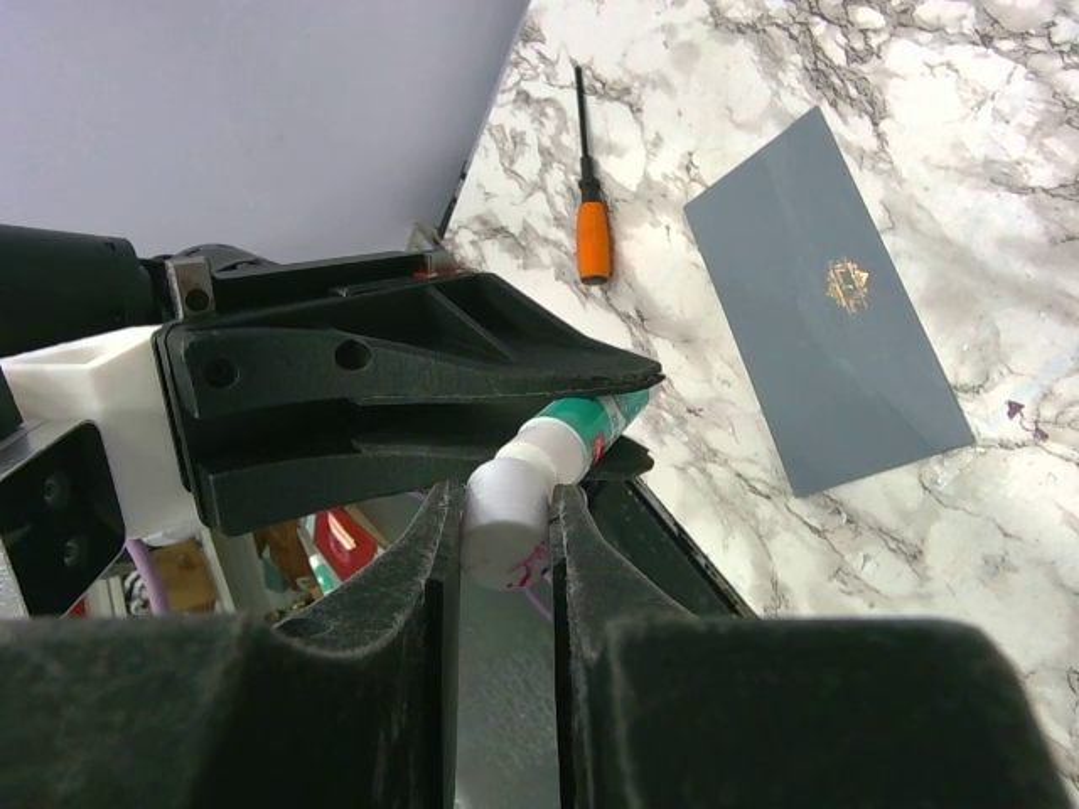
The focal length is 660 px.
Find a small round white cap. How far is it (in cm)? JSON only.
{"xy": [508, 504], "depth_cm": 13.3}
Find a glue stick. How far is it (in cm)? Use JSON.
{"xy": [557, 447], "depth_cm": 15.4}
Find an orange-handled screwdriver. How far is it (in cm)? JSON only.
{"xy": [594, 231], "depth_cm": 52.5}
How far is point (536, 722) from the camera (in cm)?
64.4
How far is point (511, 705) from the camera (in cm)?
67.3
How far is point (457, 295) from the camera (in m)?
0.21
